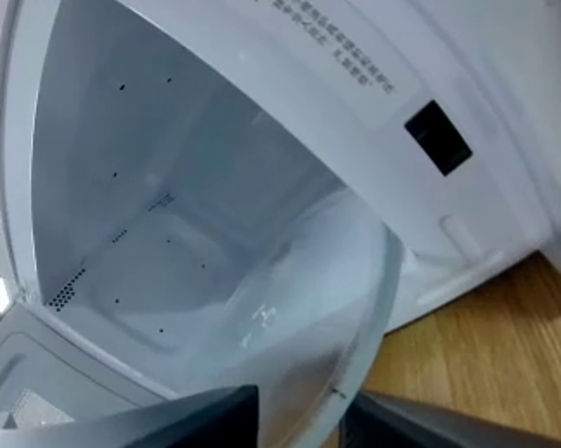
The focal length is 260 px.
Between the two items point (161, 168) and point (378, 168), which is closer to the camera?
point (378, 168)

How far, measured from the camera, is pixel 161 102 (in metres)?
0.239

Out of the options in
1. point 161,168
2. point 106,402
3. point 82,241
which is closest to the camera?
point 106,402

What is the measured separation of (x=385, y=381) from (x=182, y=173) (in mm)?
356

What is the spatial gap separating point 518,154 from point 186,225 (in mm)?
398

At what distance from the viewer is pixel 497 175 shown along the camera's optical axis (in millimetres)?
67

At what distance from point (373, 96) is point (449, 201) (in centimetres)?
4.1

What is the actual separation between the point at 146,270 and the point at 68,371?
149 millimetres

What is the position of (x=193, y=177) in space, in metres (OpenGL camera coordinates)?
(-0.125, 0.069, -0.371)

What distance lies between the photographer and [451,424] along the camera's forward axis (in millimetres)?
50

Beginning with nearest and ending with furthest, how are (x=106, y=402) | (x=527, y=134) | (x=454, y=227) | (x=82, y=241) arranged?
(x=527, y=134) → (x=454, y=227) → (x=106, y=402) → (x=82, y=241)

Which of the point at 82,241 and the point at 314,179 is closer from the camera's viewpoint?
the point at 82,241

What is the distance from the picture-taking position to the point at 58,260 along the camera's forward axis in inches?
7.84

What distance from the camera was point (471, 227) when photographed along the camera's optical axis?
0.078 metres

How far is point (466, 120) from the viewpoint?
6.3 centimetres

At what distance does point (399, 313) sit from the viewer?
0.106 meters

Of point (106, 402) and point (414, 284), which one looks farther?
point (106, 402)

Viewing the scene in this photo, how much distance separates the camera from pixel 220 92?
294 millimetres

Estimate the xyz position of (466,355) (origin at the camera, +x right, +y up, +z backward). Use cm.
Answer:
(8.2, -5.6, -9.0)

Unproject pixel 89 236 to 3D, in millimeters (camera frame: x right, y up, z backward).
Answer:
(-204, -7, -248)

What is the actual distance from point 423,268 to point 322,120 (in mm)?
66

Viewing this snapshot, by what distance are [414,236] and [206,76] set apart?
0.268m

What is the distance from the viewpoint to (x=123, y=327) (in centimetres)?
24.3
